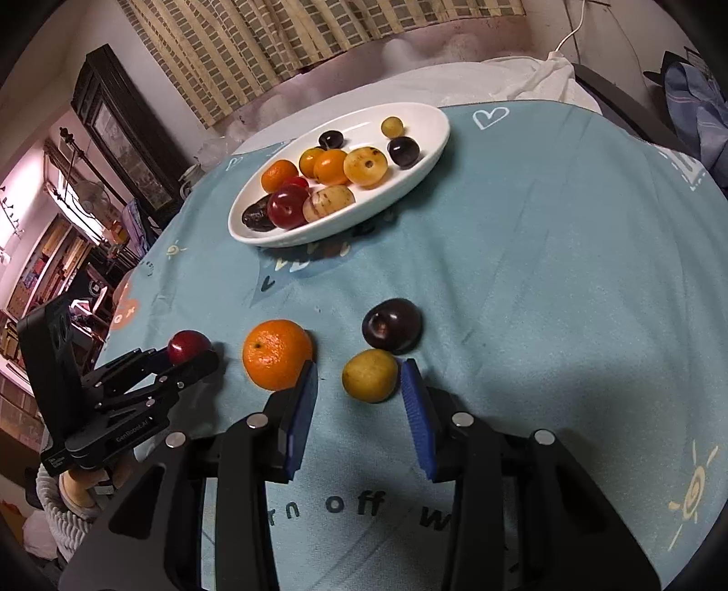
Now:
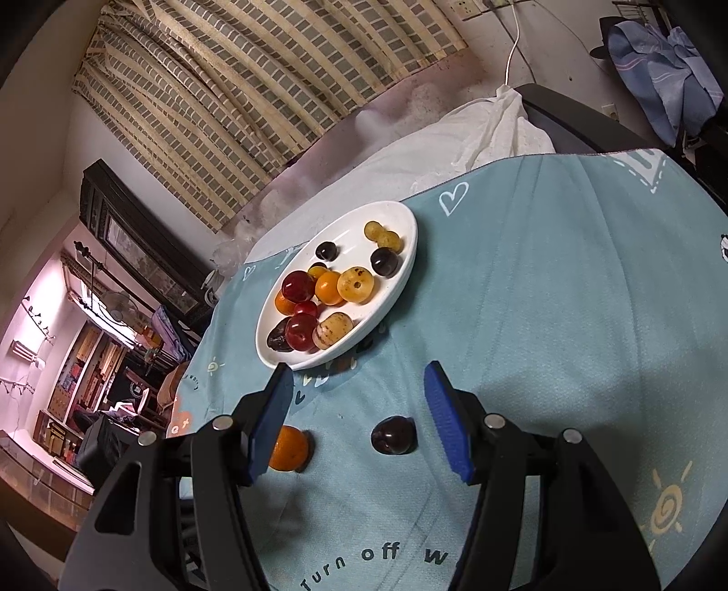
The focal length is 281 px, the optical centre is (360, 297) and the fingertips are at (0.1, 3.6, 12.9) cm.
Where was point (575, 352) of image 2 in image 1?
[633, 284]
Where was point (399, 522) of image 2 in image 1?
[388, 463]
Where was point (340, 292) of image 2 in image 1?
[346, 169]
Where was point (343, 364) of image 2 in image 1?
[331, 249]
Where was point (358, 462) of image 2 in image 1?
[336, 370]
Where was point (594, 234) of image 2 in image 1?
[645, 193]
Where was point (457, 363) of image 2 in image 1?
[488, 265]
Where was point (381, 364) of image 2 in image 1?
[383, 253]
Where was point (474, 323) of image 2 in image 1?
[512, 227]
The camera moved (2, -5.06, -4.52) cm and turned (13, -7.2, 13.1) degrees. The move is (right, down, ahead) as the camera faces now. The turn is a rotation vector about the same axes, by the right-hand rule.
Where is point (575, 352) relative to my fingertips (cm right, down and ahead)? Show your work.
In image 1: (633, 284)
Lens distortion: too large to triangulate
Estimated depth ~ 12.2 cm
Right of the camera ~ 12.1 cm
Down from the camera ~ 3.1 cm
Offset = (right, down, depth) - fingertips = (12.1, 3.1, 12.2) - (0.1, 3.6, 12.9) = (12.0, -0.5, -0.7) cm
Between the fingers? no
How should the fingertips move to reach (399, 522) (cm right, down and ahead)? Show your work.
In image 1: (388, 463)
Lens distortion: significant, but it mostly cancels in the depth
Corrected for the turn = (388, 463) rotated by (-13, 7.2, -13.1) degrees = (487, 553)
Disparity in x = 487 - 399 = 88 px
Pixels from centre = 487 - 360 = 127 px
Depth = (focal length * move right - pixels from centre * move ahead) / disparity = (281 * 2 - 127 * (-4.52)) / 88 = (562 - (-574.04)) / 88 = 1136.04 / 88 = 12.9 cm
Right of the camera ~ 2.4 cm
Down from the camera ~ 13.8 cm
Offset = (right, down, depth) - fingertips = (2.4, 13.8, 12.9) - (0.1, 3.6, 12.9) = (2.3, 10.2, 0.0) cm
Between the fingers? no
